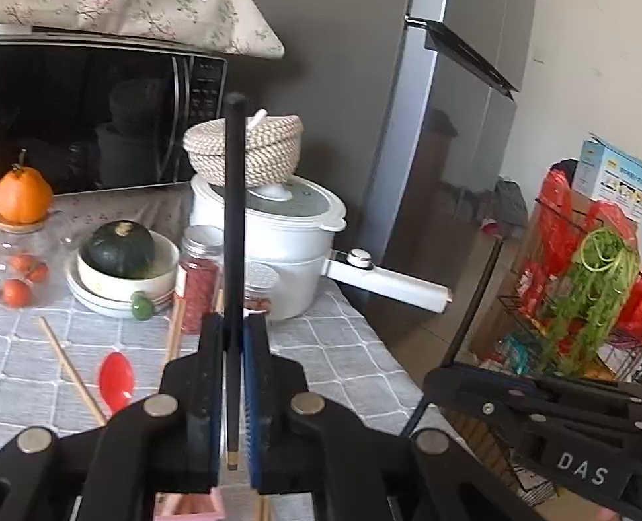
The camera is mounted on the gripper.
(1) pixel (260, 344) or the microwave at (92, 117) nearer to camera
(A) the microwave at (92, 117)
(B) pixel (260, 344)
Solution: (B) pixel (260, 344)
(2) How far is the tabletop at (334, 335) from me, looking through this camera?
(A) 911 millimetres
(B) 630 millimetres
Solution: (B) 630 millimetres
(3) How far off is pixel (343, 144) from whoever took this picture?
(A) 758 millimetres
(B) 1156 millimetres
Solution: (A) 758 millimetres
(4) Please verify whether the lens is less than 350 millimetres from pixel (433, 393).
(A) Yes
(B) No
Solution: (A) Yes
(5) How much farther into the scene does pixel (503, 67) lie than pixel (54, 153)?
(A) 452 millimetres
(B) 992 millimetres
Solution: (A) 452 millimetres
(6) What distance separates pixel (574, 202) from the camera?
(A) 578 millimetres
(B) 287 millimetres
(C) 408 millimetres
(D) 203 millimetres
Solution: (A) 578 millimetres
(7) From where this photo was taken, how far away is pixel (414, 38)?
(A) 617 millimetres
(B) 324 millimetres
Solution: (A) 617 millimetres
